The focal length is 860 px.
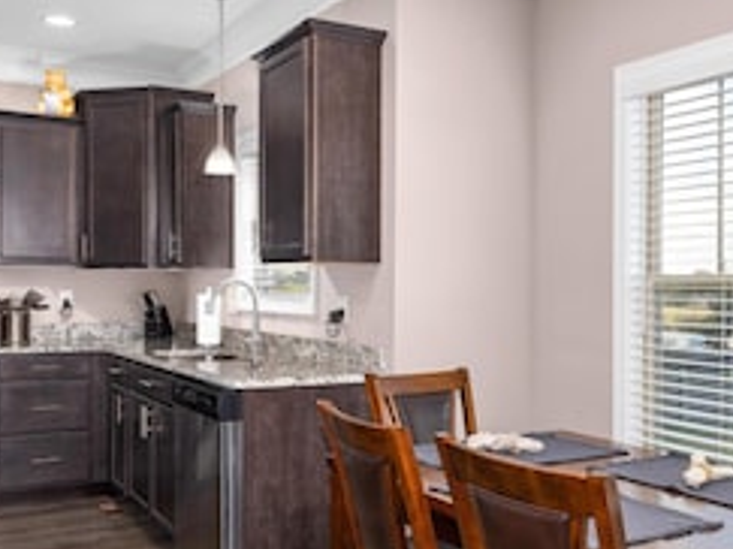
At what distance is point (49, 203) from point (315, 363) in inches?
91.9

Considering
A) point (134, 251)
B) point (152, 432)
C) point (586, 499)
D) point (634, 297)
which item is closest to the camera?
point (586, 499)

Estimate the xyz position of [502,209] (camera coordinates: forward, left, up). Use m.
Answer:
(3.82, -0.60, 0.28)

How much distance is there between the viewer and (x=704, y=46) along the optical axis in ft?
10.2

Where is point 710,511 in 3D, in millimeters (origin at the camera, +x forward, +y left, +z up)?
(2016, -813, -561)

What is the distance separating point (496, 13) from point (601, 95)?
2.08 ft

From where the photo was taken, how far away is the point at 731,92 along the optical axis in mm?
3080

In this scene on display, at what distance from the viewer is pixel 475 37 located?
12.4 ft

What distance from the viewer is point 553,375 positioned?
3750 millimetres

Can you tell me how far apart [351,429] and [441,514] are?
1.16 ft

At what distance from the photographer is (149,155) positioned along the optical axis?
542 cm

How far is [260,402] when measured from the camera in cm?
334

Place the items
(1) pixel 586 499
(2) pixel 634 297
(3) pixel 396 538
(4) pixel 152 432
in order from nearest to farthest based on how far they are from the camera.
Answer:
1. (1) pixel 586 499
2. (3) pixel 396 538
3. (2) pixel 634 297
4. (4) pixel 152 432

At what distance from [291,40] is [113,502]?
118 inches

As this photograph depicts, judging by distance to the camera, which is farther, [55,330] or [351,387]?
[55,330]

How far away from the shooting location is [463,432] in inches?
117

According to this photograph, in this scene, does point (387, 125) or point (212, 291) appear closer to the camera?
point (387, 125)

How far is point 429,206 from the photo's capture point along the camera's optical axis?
3639 mm

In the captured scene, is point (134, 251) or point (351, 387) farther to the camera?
point (134, 251)

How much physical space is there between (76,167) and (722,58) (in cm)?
397

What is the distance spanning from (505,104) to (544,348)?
110 centimetres

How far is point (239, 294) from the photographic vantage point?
17.3 feet

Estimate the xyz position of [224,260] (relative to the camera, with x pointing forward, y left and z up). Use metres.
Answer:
(5.33, 0.88, 0.08)
